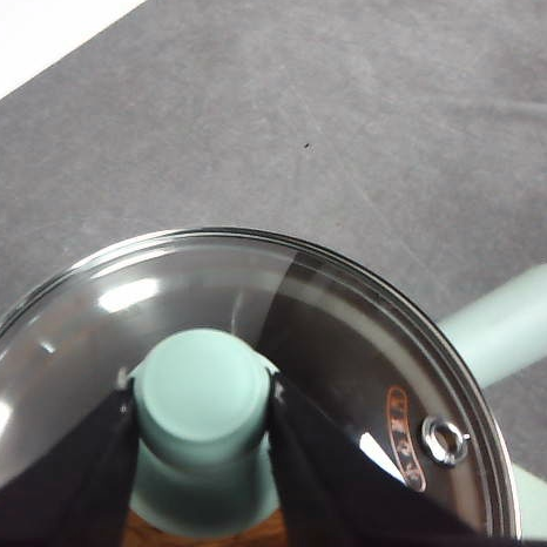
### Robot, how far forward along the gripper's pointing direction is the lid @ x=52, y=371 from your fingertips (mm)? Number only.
50

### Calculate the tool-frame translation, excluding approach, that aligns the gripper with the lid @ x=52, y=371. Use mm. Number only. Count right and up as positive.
-51, -25

